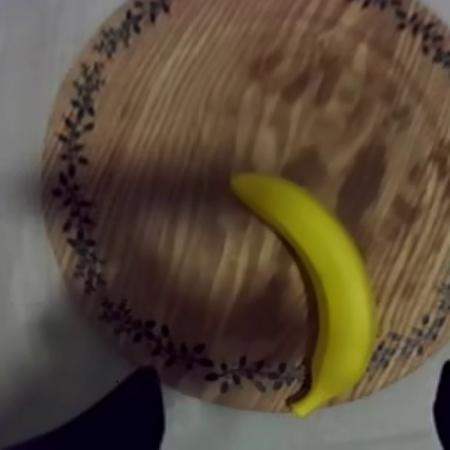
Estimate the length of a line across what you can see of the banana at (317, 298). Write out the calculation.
Real span ≈ 14.0 cm
Edge pixels: (286, 181), (343, 393)
Span in the image = √((343 - 286)² + (393 - 181)²) = 220 px
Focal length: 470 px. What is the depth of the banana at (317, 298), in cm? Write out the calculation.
Distance = focal length · real span / span in the image = 470 · 14.0 / 220 = 29.9 cm
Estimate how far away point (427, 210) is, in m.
0.30
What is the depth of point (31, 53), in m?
0.29
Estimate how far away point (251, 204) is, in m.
0.30
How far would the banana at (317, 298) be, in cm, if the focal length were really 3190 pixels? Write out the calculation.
Distance = focal length · real span / span in the image = 3190 · 14.0 / 220 = 203.0 cm
